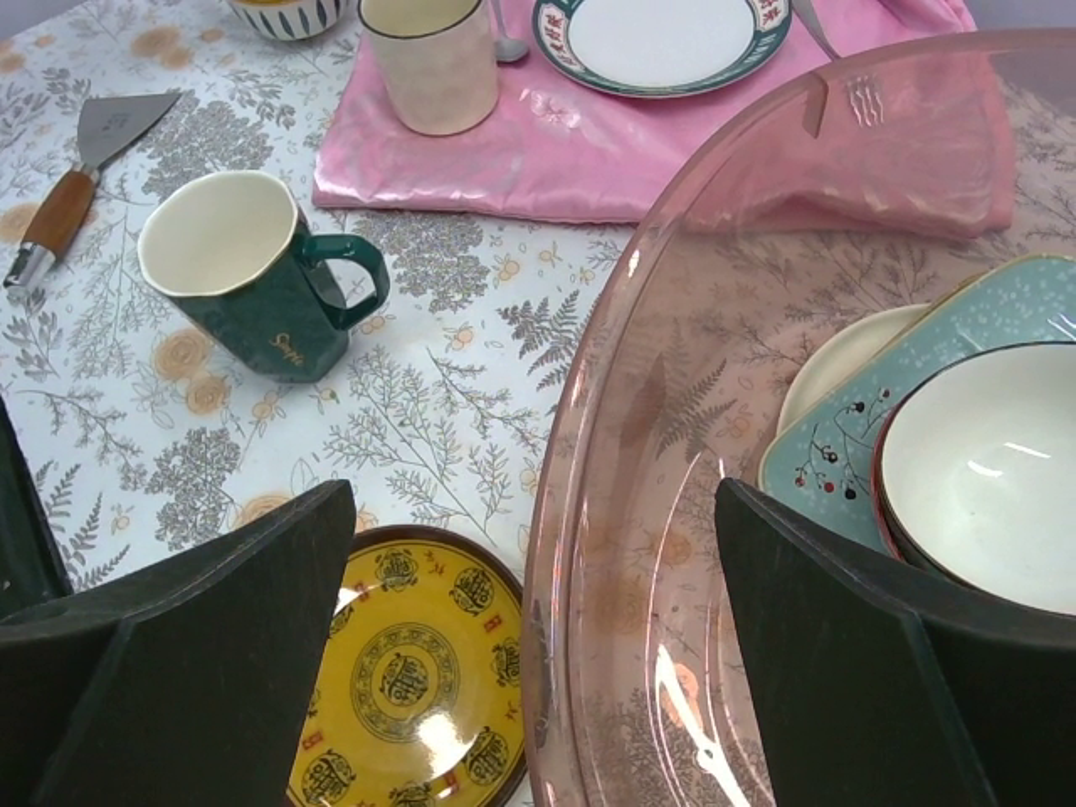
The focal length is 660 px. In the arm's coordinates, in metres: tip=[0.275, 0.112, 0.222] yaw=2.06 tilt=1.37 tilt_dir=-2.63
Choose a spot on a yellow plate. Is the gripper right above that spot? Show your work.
Yellow plate: pixel (416, 710)
Spot straight below the gripper: (549, 557)
Error right in the picture ≈ -0.075 m
Error up in the picture ≈ -0.030 m
Picture right, in the arm's axes = (cos(yaw), sin(yaw)) = (cos(2.06), sin(2.06)) = (-0.470, 0.883)
Picture up, in the arm's axes = (-sin(yaw), cos(yaw)) = (-0.883, -0.470)
Move = error right · picture right + error up · picture up = -0.075 · (-0.470, 0.883) + (-0.030) · (-0.883, -0.470) = (0.062, -0.052) m
Goal = tip + move = (0.275, 0.112) + (0.062, -0.052) = (0.337, 0.060) m
Distance to move = √(0.062² + (-0.052)²) = 0.081 m
Lined up (within 0.02 m)? 0.081 ≥ 0.02, so no
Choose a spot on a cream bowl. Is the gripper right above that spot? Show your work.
Cream bowl: pixel (977, 449)
Spot straight below the gripper: (549, 557)
Error right in the picture ≈ 0.170 m
Error up in the picture ≈ 0.059 m
Picture right, in the arm's axes = (cos(yaw), sin(yaw)) = (cos(2.06), sin(2.06)) = (-0.470, 0.883)
Picture up, in the arm's axes = (-sin(yaw), cos(yaw)) = (-0.883, -0.470)
Move = error right · picture right + error up · picture up = 0.170 · (-0.470, 0.883) + 0.059 · (-0.883, -0.470) = (-0.132, 0.122) m
Goal = tip + move = (0.275, 0.112) + (-0.132, 0.122) = (0.143, 0.234) m
Distance to move = √((-0.132)² + 0.122²) = 0.180 m
Lined up (within 0.02 m)? 0.180 ≥ 0.02, so no
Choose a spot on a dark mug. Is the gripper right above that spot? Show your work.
Dark mug: pixel (229, 251)
Spot straight below the gripper: (549, 557)
Error right in the picture ≈ -0.168 m
Error up in the picture ≈ 0.178 m
Picture right, in the arm's axes = (cos(yaw), sin(yaw)) = (cos(2.06), sin(2.06)) = (-0.470, 0.883)
Picture up, in the arm's axes = (-sin(yaw), cos(yaw)) = (-0.883, -0.470)
Move = error right · picture right + error up · picture up = -0.168 · (-0.470, 0.883) + 0.178 · (-0.883, -0.470) = (-0.078, -0.232) m
Goal = tip + move = (0.275, 0.112) + (-0.078, -0.232) = (0.197, -0.120) m
Distance to move = √((-0.078)² + (-0.232)²) = 0.245 m
Lined up (within 0.02 m)? 0.245 ≥ 0.02, so no
